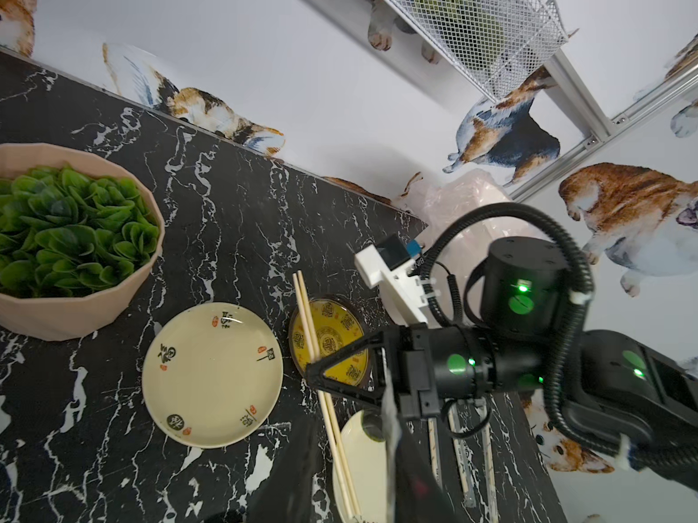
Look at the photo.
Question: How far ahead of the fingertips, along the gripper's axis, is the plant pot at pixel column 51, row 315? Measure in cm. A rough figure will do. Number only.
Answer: 12

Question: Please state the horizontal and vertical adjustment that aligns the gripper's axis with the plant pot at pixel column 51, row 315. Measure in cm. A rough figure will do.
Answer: 22 to the left, then 4 down

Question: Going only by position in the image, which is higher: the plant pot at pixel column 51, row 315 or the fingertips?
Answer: the plant pot at pixel column 51, row 315

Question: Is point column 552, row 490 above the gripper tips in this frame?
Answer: no

